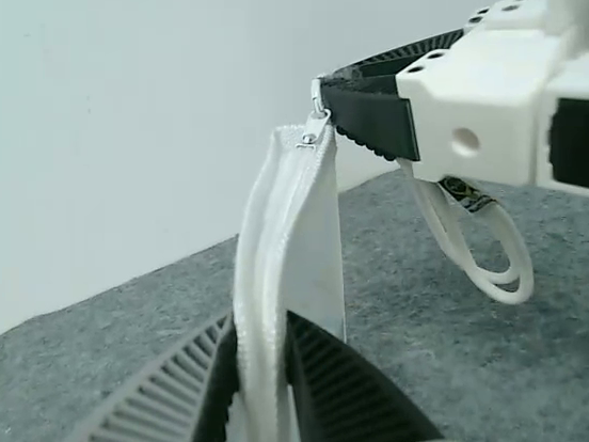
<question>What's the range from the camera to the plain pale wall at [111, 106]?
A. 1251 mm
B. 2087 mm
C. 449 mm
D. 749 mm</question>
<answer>C. 449 mm</answer>
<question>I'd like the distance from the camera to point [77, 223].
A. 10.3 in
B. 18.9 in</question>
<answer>B. 18.9 in</answer>
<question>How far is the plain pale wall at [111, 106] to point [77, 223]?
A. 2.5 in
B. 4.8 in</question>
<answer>B. 4.8 in</answer>
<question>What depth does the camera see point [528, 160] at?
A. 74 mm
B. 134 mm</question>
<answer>B. 134 mm</answer>
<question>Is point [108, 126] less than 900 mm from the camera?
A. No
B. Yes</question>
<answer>B. Yes</answer>
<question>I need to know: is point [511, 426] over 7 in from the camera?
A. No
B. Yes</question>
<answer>B. Yes</answer>
